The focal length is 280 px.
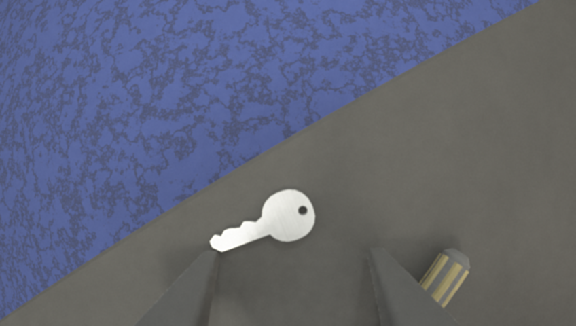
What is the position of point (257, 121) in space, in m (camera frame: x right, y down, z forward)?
(-0.112, -0.154, 1.011)

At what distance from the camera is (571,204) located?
11.2cm

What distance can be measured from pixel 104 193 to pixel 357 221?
3.973 feet

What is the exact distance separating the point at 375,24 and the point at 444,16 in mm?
382

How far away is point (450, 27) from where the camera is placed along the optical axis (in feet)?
3.365

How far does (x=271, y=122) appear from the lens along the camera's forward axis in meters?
1.011

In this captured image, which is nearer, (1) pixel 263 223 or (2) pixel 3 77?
(1) pixel 263 223

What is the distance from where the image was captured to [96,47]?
1.015 meters

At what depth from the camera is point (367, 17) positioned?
40.28 inches

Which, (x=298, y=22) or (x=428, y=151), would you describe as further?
(x=298, y=22)

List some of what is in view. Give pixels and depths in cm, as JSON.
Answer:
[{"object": "key", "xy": [272, 221], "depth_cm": 10.7}]

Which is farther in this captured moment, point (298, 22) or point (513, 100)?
point (298, 22)

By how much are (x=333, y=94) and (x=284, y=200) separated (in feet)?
3.160

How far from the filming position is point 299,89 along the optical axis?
3.327 feet

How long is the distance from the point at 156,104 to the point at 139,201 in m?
0.397

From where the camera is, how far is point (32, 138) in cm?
100.3

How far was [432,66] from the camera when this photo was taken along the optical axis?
0.113 meters

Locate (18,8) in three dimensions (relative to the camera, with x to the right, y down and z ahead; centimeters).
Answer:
(-183.5, -105.3, 102.1)
